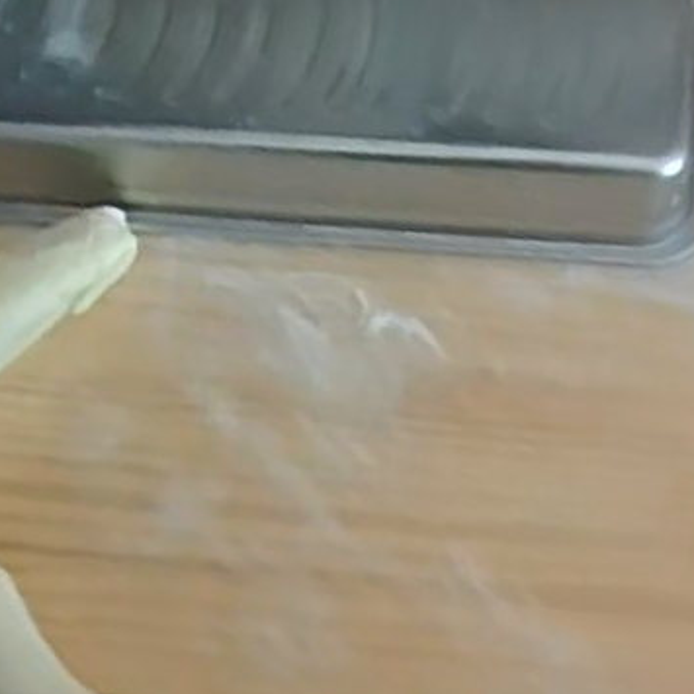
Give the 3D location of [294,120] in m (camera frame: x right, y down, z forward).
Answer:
(-0.019, -0.082, 0.487)

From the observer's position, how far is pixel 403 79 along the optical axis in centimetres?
48.6

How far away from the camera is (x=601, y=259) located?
490 mm

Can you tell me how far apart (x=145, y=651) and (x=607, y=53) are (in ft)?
0.86

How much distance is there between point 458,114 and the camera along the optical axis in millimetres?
478

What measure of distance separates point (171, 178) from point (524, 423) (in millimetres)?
162

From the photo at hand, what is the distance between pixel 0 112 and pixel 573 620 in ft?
0.89

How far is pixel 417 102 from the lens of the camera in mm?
482

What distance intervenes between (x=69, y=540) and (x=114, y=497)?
21mm

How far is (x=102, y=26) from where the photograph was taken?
50.4 cm

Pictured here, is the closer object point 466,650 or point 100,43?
point 466,650

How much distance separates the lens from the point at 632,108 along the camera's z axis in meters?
0.47

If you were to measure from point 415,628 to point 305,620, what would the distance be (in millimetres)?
36

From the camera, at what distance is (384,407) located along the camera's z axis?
0.48 m

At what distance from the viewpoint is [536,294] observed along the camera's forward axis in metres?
0.49

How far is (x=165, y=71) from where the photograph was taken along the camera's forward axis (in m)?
0.49

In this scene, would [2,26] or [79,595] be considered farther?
[2,26]

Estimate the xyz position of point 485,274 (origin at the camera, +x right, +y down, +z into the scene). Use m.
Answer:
(0.051, -0.027, 0.494)

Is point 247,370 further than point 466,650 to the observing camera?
Yes

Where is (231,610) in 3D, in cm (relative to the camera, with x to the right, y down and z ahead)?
(-3.8, 8.7, 45.0)

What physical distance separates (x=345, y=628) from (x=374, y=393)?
0.08 metres
